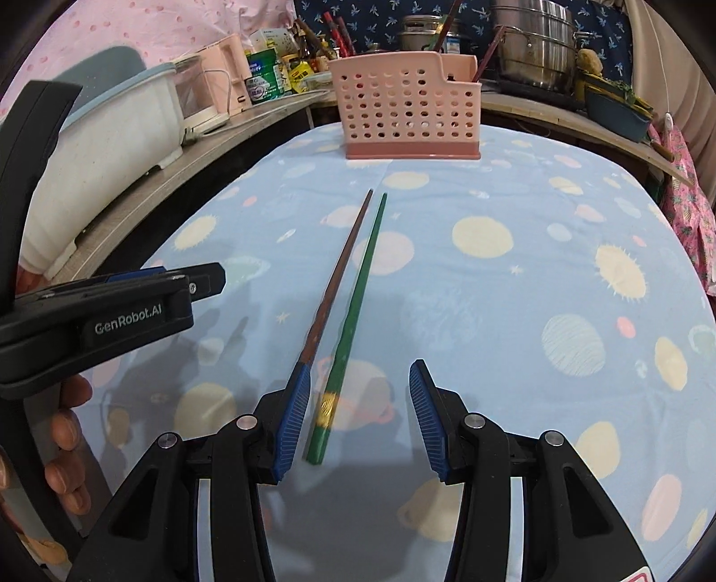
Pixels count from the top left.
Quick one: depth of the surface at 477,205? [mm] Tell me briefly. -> 236 millimetres or so.
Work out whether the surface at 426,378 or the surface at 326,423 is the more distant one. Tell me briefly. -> Looks like the surface at 326,423.
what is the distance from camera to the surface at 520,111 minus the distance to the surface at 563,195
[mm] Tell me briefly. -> 193 millimetres, approximately.
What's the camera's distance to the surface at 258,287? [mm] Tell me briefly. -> Looks like 211 millimetres.
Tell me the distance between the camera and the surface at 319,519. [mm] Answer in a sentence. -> It's about 102 millimetres away.
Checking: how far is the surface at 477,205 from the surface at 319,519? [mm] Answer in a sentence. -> I'd say 271 millimetres.
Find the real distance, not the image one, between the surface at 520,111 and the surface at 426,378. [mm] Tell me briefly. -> 647 millimetres or so.
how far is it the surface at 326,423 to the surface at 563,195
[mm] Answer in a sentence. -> My estimate is 327 millimetres.
